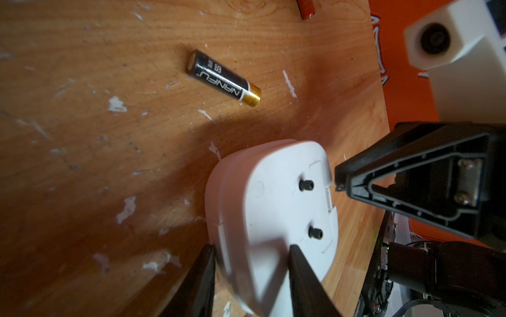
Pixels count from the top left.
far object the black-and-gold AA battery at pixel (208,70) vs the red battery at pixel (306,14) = the red battery
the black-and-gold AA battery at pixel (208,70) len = 4.9 centimeters
